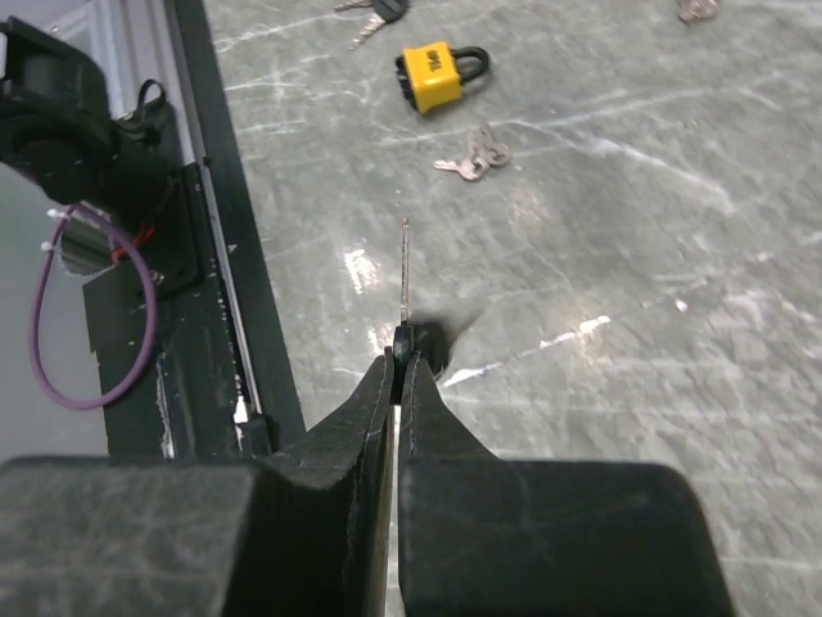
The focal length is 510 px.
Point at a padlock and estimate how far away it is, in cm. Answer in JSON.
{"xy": [432, 77], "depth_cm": 36.7}
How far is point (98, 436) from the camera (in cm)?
38.8
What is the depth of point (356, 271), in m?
0.371
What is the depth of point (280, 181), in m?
0.415
